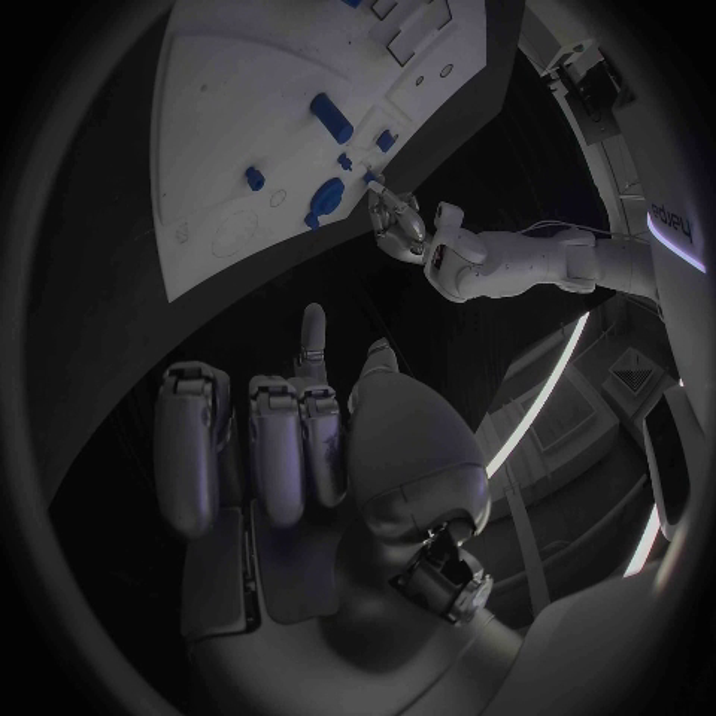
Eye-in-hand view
**Question:** Determine whether the point at [406, 143] or the point at [284, 160] is closer to the camera.
**Answer:** It looks like the point at [284, 160] is nearer.

**Question:** Determine whether the point at [340, 214] or the point at [282, 228] is closer to the camera.
**Answer:** It looks like the point at [282, 228] is nearer.

**Question:** Determine whether the point at [243, 279] or the point at [276, 181] is closer to the camera.
**Answer:** It looks like the point at [276, 181] is nearer.

**Question:** please estimate depth for the point at [331, 205]
**Answer:** Depth: 27.7 cm.

